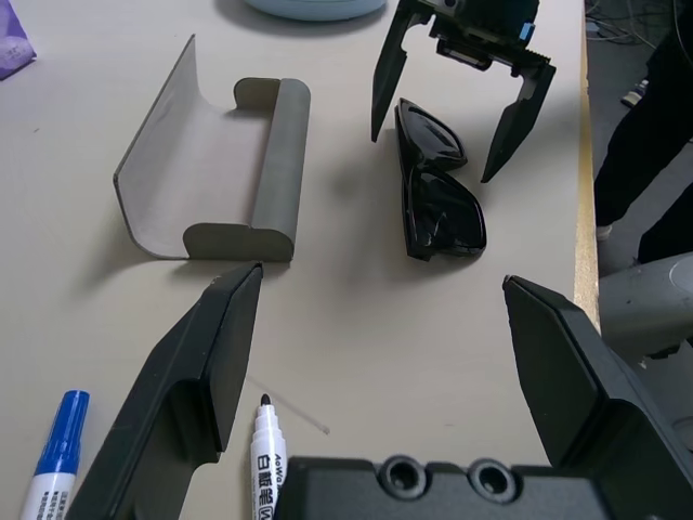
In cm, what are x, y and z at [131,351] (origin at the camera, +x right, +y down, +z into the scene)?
(-10.4, 4.2, 20.5)

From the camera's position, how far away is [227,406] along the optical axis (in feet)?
0.30

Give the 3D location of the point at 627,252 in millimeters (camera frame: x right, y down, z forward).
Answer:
(780, -32, 1170)

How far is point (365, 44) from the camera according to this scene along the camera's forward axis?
16.43 inches

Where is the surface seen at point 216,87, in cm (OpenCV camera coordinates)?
(-11.0, -14.9, 35.6)

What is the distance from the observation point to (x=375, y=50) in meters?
0.41

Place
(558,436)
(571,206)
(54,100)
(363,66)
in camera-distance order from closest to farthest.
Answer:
(558,436)
(571,206)
(54,100)
(363,66)

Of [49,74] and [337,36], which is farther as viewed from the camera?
[337,36]

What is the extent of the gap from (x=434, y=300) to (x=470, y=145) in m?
0.15

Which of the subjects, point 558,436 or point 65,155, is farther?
point 65,155

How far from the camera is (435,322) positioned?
0.23m

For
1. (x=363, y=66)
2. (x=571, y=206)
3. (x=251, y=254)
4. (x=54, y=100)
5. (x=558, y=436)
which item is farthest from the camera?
(x=363, y=66)

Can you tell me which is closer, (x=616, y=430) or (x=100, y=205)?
(x=616, y=430)

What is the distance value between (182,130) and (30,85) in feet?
0.53

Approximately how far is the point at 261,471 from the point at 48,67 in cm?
38.8

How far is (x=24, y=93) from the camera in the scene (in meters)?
0.33

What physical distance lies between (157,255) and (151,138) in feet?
0.21

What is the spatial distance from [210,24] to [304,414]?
410 millimetres

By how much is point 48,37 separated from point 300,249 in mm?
354

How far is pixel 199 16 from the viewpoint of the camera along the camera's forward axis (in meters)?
0.44

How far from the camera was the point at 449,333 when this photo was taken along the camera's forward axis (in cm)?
22.1

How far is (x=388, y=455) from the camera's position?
182 mm

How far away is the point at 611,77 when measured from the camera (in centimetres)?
178.1
